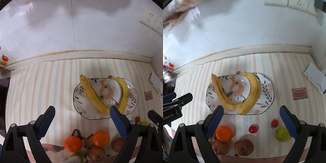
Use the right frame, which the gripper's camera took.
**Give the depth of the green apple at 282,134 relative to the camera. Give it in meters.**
0.175 meters

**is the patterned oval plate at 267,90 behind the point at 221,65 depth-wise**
No

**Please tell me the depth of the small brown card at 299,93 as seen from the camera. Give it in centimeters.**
25.5 centimeters

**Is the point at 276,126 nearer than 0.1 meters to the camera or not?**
No

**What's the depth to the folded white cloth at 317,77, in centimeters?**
24.1 centimeters

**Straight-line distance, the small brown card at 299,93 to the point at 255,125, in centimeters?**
21.8 centimeters

